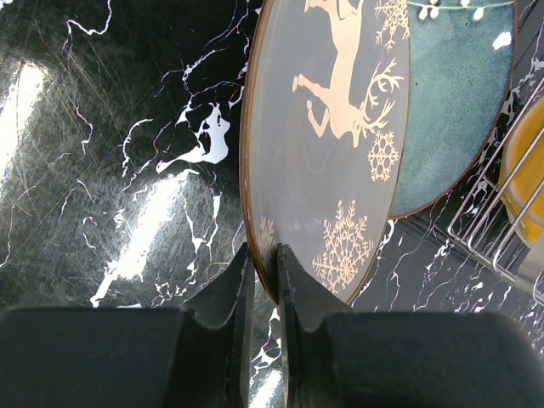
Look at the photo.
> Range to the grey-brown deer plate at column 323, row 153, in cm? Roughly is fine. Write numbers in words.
eighteen centimetres
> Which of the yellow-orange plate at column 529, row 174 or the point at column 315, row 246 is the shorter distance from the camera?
the point at column 315, row 246
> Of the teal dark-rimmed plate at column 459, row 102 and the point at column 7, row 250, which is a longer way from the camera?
the teal dark-rimmed plate at column 459, row 102
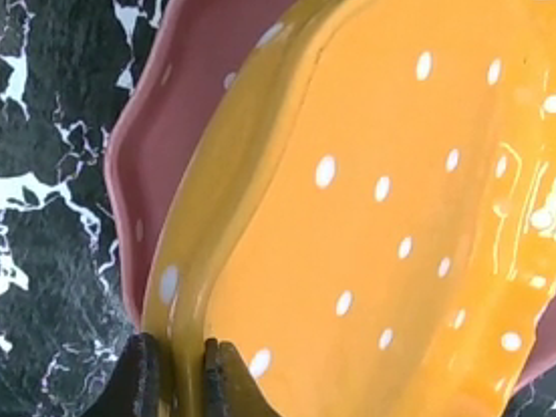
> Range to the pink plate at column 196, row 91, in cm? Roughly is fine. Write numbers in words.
twenty-four centimetres
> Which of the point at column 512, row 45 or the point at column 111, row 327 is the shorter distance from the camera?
the point at column 512, row 45
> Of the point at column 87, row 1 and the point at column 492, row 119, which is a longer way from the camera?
the point at column 87, row 1
